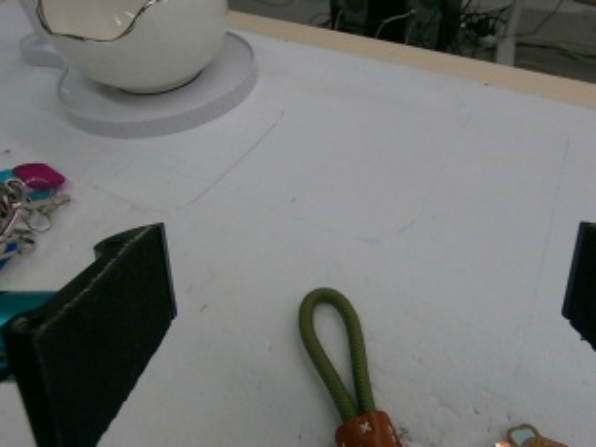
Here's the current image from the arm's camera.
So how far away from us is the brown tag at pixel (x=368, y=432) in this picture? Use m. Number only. 0.156
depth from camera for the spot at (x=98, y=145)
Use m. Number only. 0.319
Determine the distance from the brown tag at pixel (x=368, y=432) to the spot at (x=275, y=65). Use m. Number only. 0.322
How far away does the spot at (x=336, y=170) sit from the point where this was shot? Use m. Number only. 0.277
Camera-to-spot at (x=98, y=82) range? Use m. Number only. 0.354
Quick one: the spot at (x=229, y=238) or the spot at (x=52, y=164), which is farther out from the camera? spot at (x=52, y=164)
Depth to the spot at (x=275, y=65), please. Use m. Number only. 0.381
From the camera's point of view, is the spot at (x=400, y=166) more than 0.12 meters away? yes
